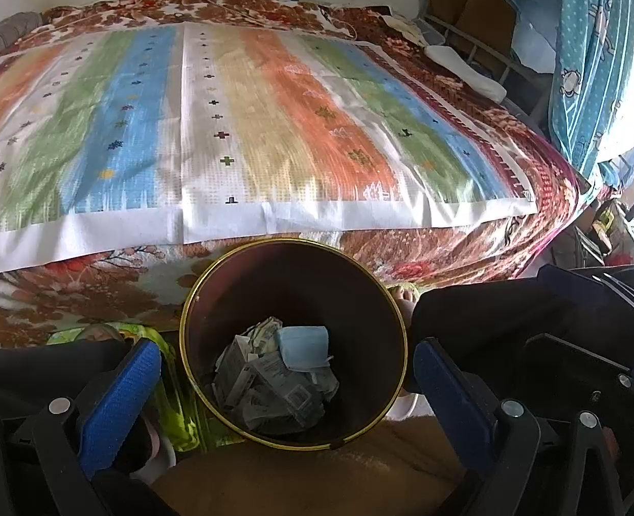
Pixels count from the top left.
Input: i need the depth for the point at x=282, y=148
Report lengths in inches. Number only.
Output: 15.7
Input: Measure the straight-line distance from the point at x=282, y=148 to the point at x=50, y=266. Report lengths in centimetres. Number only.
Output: 33.2
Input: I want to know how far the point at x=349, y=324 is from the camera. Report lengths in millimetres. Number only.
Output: 449
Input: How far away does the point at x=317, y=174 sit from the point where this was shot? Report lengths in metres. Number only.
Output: 0.391
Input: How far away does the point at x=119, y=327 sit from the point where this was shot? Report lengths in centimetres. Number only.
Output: 47.9
